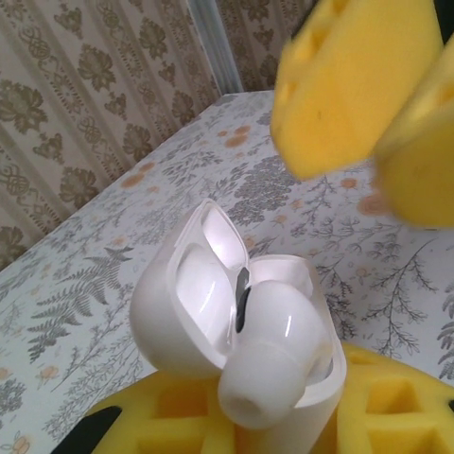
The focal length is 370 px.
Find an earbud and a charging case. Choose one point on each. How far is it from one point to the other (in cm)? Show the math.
Earbud: at (281, 355), depth ≈ 5.2 cm
Charging case: at (183, 311), depth ≈ 5.4 cm
Difference in the image plane ≈ 1.6 cm
Depth difference = 5.4 - 5.2 = 0.2 cm
Total distance = √(difference in the image plane² + depth difference²) = √(1.6² + 0.2²) = 1.6 cm
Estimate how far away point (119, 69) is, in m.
0.627
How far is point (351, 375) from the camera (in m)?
0.068
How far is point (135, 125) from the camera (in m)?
0.666
